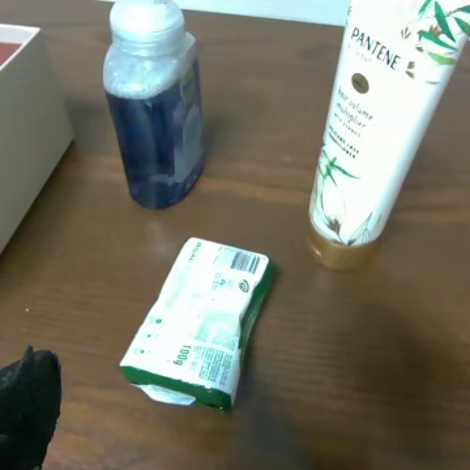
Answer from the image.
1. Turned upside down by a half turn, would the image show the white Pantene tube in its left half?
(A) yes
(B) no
(A) yes
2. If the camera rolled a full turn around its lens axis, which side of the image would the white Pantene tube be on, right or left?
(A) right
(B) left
(A) right
